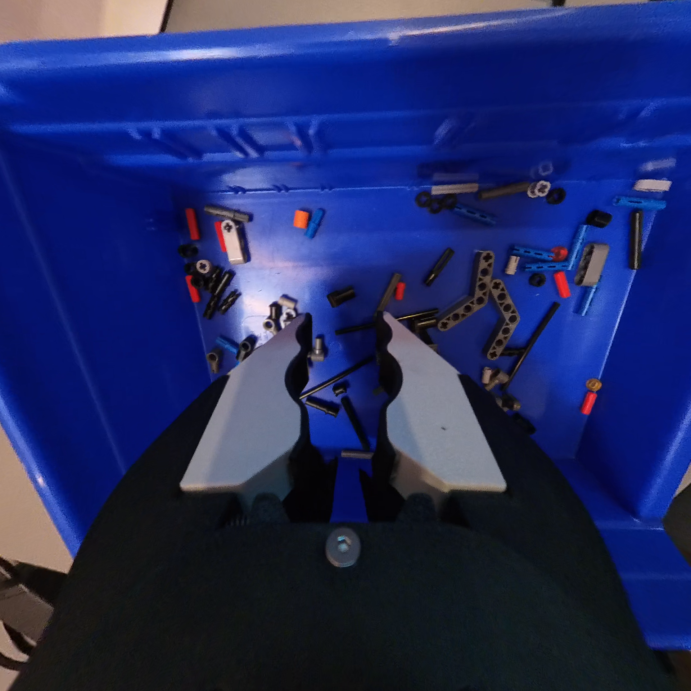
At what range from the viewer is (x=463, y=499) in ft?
0.197

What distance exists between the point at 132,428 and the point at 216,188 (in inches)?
4.91

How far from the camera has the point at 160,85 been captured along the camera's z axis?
66 mm

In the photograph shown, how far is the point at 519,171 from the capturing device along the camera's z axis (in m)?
0.133

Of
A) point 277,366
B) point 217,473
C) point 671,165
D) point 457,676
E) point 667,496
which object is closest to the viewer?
point 457,676

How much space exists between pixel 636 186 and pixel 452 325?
4.41 inches

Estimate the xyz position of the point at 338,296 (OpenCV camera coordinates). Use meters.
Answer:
(-0.004, -0.029, 0.171)

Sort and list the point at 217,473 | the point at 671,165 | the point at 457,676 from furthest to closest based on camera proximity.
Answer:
1. the point at 671,165
2. the point at 217,473
3. the point at 457,676

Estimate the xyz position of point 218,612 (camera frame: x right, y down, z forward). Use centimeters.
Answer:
(-1.8, 3.9, 4.2)

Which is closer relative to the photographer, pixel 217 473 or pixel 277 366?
pixel 217 473

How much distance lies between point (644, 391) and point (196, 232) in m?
0.269

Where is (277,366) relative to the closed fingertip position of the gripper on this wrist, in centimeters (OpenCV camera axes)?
(-2.3, 2.2, -5.5)

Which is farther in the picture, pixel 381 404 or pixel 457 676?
pixel 381 404

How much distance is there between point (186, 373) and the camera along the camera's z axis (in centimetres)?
17.4

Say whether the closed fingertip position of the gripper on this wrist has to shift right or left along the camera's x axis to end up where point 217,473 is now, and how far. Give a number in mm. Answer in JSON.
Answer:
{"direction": "left", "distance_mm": 29}

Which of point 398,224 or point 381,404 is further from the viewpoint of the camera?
point 381,404

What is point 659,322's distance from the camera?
0.156 m

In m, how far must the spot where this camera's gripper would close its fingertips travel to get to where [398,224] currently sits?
0.061

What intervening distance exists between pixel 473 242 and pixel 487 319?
0.047 meters

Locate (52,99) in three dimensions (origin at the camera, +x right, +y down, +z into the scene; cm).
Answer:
(-7.1, -5.9, 7.0)

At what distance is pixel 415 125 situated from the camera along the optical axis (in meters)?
0.088

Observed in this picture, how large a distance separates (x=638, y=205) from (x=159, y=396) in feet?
0.884

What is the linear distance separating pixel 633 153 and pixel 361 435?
19.6cm

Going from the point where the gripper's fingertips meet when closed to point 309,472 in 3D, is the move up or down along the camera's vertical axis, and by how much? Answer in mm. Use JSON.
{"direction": "down", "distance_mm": 108}

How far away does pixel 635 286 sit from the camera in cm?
16.8

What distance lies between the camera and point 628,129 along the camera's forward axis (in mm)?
94

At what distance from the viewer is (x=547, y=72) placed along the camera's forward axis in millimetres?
67
